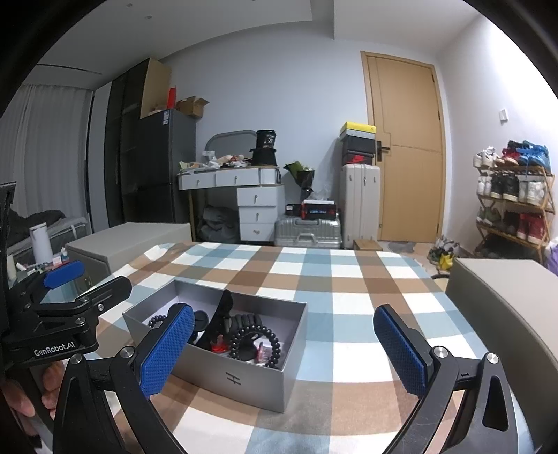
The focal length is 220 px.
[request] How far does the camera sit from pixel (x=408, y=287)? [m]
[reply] 0.354 m
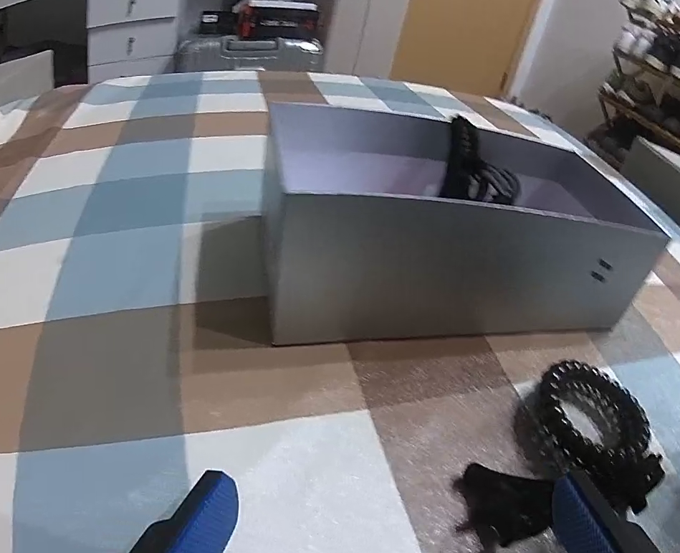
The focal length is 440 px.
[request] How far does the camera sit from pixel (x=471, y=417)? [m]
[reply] 0.151 m
